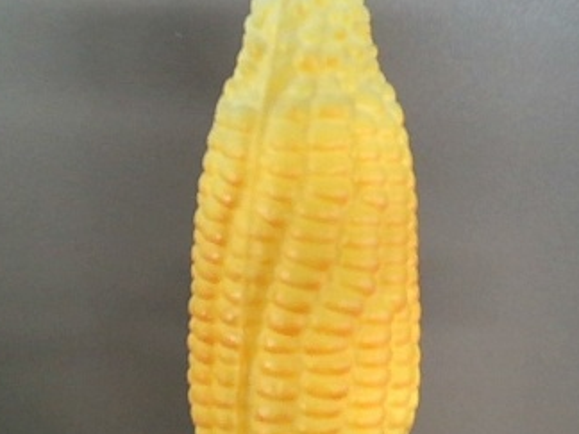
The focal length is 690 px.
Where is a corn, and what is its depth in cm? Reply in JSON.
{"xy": [306, 281], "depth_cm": 11.2}
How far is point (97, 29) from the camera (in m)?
0.25
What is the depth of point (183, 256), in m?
0.28
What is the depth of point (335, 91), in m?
0.11
